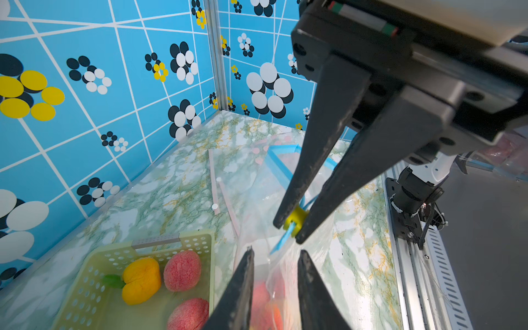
- how far to the yellow slider @ (296, 218) from the fingertips
Give it in millimeters.
- About 23 millimetres.
